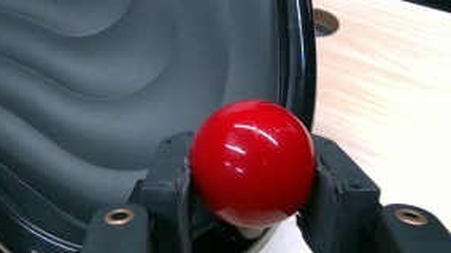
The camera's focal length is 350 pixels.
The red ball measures 3.1 centimeters across.
